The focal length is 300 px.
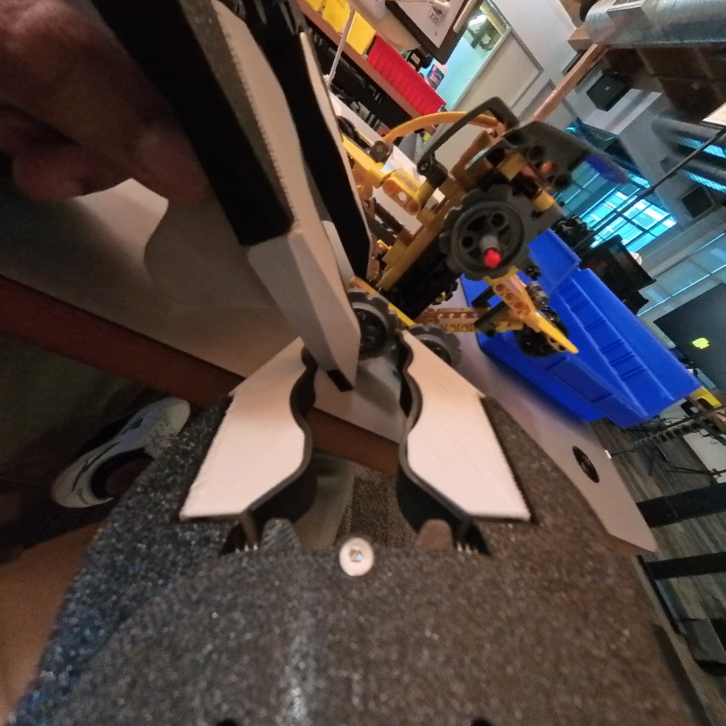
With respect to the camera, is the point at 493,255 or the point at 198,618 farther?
the point at 493,255

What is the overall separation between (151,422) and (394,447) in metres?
0.657

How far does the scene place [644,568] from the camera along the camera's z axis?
6.070 ft

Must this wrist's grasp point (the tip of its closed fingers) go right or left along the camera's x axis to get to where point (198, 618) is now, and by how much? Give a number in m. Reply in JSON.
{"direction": "left", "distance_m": 0.024}

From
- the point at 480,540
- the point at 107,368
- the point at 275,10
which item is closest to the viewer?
the point at 480,540

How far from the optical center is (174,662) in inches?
1.61

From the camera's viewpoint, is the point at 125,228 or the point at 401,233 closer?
the point at 125,228

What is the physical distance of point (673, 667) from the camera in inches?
56.22

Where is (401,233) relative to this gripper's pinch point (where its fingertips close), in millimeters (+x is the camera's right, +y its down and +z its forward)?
(22, -59, 19)

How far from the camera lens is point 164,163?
7.3 centimetres

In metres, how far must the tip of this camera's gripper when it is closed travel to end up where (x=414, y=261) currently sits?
0.054

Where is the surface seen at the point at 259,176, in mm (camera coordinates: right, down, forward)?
(-22, -39, 64)

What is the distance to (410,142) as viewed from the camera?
191.9 centimetres

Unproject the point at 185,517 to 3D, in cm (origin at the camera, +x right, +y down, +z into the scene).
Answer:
(-3.6, 3.1, 6.2)

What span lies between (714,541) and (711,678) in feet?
6.358

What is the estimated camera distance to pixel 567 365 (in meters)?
0.278

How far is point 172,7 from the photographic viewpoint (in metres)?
0.047

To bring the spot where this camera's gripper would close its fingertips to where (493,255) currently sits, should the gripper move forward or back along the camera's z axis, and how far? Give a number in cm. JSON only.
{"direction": "back", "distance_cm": 3.1}

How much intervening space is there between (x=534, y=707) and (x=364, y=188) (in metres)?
0.176

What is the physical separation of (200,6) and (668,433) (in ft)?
14.961

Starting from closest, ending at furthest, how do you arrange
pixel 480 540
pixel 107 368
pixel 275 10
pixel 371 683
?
pixel 371 683
pixel 480 540
pixel 275 10
pixel 107 368

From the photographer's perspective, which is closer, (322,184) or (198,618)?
(198,618)

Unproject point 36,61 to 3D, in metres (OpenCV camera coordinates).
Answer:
(-0.070, -0.065, 0.065)

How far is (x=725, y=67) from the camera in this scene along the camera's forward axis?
3.407 m

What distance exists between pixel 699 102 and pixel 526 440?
709.2cm

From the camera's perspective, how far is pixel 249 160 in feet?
0.203

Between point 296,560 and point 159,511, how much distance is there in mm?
33
